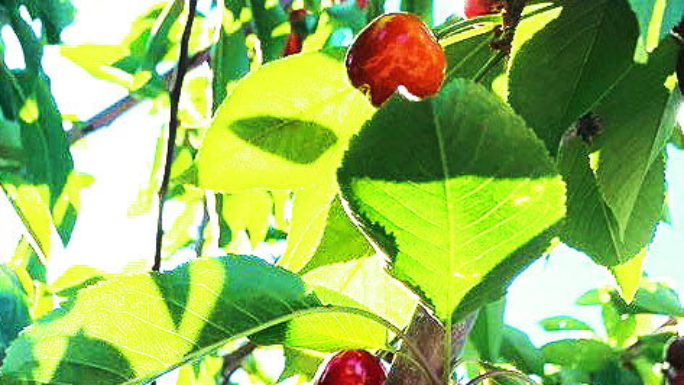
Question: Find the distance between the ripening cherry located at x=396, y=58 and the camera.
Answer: About 40.8cm.

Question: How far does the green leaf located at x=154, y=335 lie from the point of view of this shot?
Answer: Roughly 37.1cm from the viewpoint.

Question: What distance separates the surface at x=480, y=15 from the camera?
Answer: I'd say 45.4cm.

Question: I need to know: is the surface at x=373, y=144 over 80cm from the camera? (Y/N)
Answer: N

